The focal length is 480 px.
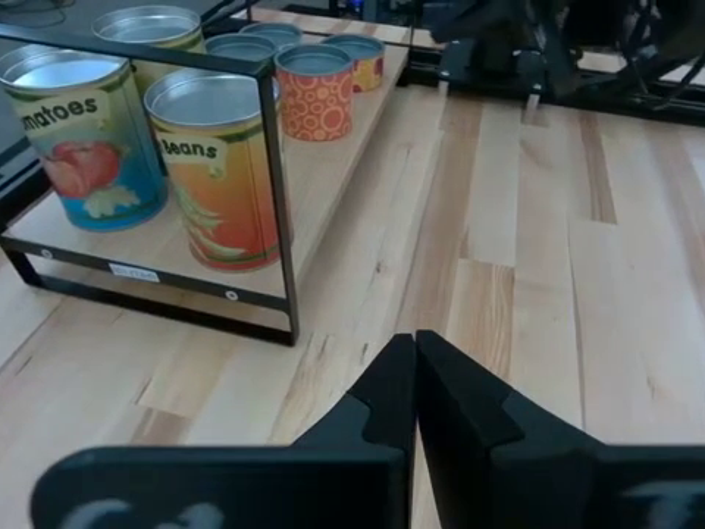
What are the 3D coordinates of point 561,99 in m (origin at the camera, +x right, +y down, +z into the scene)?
(0.259, -0.204, 0.578)

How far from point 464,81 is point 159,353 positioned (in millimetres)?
466

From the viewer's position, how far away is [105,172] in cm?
29.5

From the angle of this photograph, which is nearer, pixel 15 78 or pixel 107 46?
pixel 107 46

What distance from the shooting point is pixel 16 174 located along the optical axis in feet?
1.37

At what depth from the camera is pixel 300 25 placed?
724mm

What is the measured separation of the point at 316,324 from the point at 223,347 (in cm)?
6.3

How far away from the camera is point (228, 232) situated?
0.907 feet

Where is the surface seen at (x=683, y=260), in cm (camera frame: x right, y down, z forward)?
(27.7, -0.3, 38.4)

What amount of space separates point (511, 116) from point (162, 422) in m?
0.49

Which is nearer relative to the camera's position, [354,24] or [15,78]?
[15,78]

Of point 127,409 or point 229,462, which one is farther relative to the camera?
point 127,409

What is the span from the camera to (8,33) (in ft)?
0.74

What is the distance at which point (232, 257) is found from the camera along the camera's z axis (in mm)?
291

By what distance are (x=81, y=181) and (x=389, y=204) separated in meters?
0.24

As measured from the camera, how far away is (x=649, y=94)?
1.869ft

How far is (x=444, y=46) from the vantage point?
2.121ft

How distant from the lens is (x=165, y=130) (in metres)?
0.24

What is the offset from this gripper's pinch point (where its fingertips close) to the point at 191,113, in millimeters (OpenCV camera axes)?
(-93, -95, 129)

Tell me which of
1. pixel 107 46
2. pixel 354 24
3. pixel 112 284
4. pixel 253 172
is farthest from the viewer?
pixel 354 24

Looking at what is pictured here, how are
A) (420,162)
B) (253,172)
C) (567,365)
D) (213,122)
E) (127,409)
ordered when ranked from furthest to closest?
(420,162), (567,365), (127,409), (253,172), (213,122)

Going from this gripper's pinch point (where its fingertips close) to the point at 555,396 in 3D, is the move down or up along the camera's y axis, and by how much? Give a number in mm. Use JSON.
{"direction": "down", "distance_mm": 62}

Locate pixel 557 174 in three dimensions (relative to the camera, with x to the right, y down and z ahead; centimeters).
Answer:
(20.6, -9.1, 47.1)

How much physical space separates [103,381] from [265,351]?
0.10 meters

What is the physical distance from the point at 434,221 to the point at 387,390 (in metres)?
0.35

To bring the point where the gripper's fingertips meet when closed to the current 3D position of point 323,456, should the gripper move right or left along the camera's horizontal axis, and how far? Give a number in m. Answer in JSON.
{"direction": "left", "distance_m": 0.016}

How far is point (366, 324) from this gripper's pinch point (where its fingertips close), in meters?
0.22
